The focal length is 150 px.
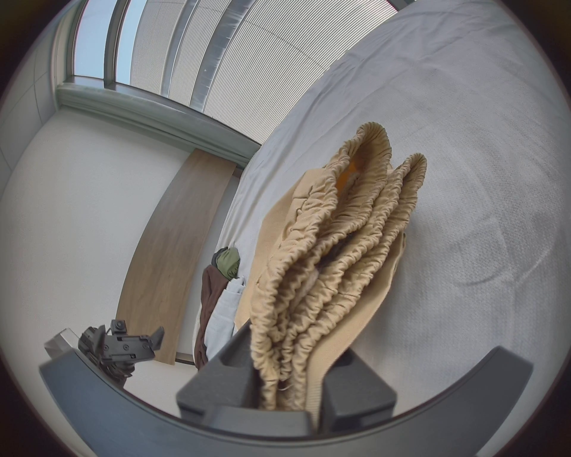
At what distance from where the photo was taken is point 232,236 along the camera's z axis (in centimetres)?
66.1

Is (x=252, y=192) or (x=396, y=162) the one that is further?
(x=252, y=192)

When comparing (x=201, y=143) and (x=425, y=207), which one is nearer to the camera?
(x=425, y=207)

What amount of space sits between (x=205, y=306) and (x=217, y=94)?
124.6 cm

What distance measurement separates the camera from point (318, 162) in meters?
0.272

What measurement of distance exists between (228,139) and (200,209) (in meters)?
0.552

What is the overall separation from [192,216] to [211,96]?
856 mm

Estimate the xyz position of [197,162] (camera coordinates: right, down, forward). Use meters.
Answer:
(-0.696, -0.524, 1.067)

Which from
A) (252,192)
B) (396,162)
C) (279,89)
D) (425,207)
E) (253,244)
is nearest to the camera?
(425,207)

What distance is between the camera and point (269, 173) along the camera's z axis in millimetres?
493

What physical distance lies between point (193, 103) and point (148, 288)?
129.8 cm

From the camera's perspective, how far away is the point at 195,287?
0.815 m

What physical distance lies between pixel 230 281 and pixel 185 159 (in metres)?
1.200

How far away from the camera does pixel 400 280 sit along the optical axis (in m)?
0.099

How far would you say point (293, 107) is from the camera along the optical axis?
71.6 cm

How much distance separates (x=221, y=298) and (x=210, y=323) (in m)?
0.089

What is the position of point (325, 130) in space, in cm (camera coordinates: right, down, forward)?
(8.8, -21.1, 29.4)

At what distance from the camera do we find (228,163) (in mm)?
1201

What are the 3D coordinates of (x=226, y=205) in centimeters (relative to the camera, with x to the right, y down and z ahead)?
(-43.5, -17.4, 109.2)

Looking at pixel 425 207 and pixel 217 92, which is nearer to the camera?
pixel 425 207

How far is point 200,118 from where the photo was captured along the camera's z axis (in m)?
0.896

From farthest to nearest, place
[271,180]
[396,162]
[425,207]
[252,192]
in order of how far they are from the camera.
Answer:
[252,192]
[271,180]
[396,162]
[425,207]

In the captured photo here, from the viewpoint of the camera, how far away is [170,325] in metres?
0.655
